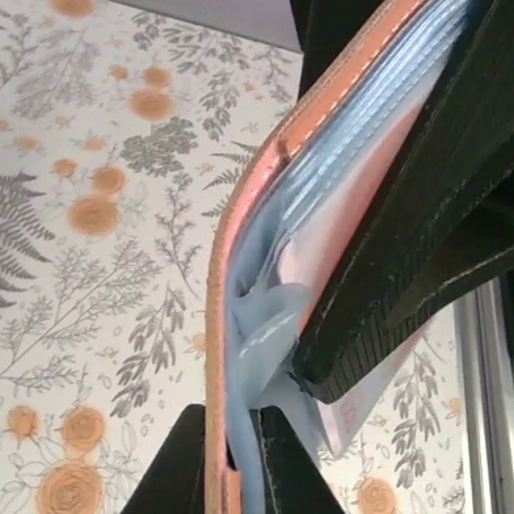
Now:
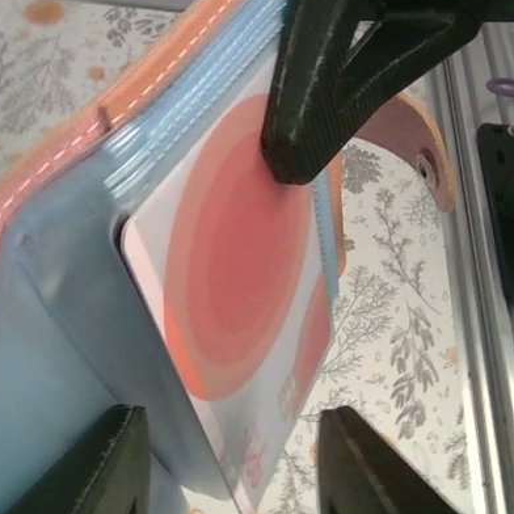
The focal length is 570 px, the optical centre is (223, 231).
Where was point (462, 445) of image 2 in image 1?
[460, 501]
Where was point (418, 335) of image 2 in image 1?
[422, 381]
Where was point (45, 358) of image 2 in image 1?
moved
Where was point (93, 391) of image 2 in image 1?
moved
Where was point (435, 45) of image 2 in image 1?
moved
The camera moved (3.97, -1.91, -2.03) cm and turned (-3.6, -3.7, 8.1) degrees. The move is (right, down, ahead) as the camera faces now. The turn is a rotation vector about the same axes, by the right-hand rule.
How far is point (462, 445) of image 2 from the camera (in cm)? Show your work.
In image 1: (460, 501)
Lens distortion: small
Corrected for the turn = (460, 501) rotated by (3.6, 3.7, -8.1) degrees = (531, 428)
Disparity in x = 531 − 462 = 69 px
Pixels from centre = 531 − 223 = 308 px
Depth = (focal length × move right − pixels from centre × move ahead) / disparity = (570 × 3.97 − 308 × (-2.03)) / 69 = (2262.9 − (-625.24)) / 69 = 2888.14 / 69 = 41.9 cm
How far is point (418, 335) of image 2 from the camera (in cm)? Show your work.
In image 1: (422, 381)
Lens distortion: small
Corrected for the turn = (422, 381) rotated by (3.6, 3.7, -8.1) degrees = (478, 314)
Disparity in x = 478 − 418 = 60 px
Pixels from centre = 478 − 223 = 255 px
Depth = (focal length × move right − pixels from centre × move ahead) / disparity = (570 × 3.97 − 255 × (-2.03)) / 60 = (2262.9 − (-517.65)) / 60 = 2780.55 / 60 = 46.3 cm
